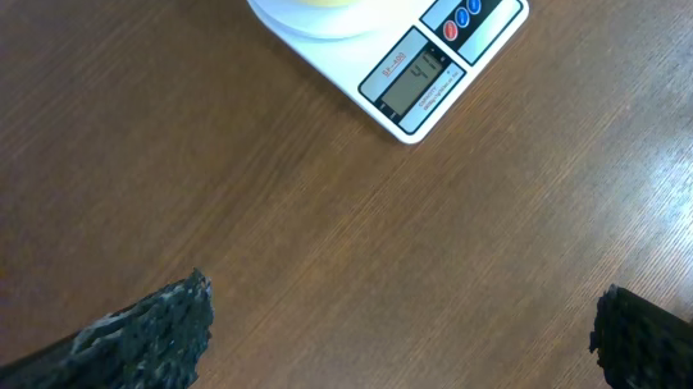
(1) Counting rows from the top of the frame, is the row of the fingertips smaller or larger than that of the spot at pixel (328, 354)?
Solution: Smaller
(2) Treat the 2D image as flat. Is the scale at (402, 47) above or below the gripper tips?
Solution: Above
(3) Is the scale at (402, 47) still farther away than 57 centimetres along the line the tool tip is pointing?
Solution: No
